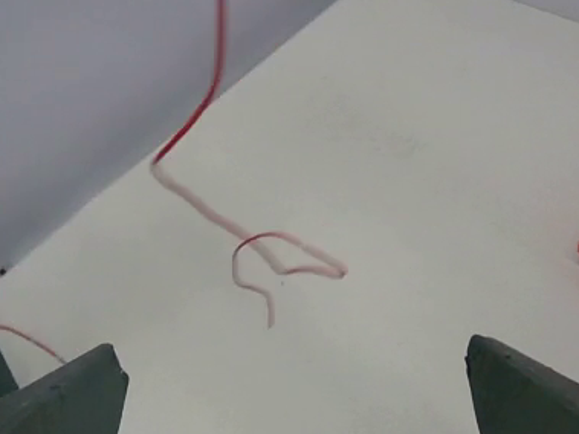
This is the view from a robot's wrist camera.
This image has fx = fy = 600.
camera depth of pixel (31, 48) (cm): 70
camera depth of pixel (171, 280) (cm): 63
camera depth of pixel (567, 19) (cm): 66
